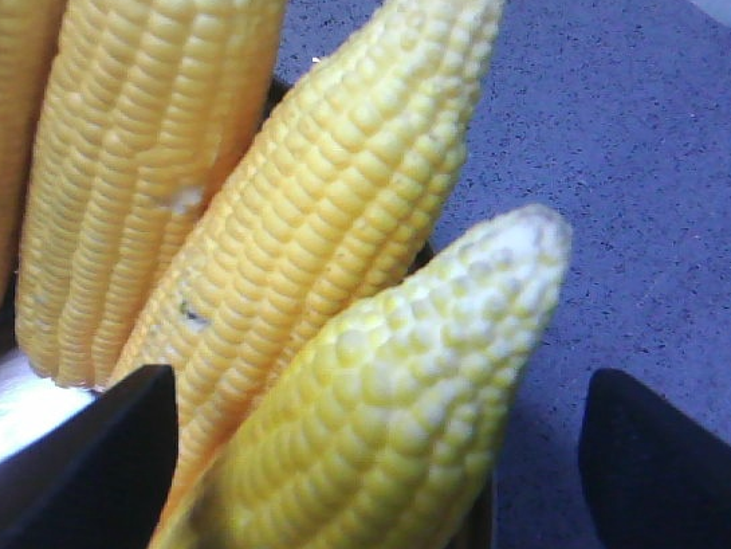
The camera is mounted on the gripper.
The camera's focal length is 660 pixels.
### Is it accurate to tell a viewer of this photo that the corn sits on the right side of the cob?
No.

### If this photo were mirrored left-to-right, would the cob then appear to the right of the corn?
No.

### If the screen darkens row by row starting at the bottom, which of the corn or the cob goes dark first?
The cob.

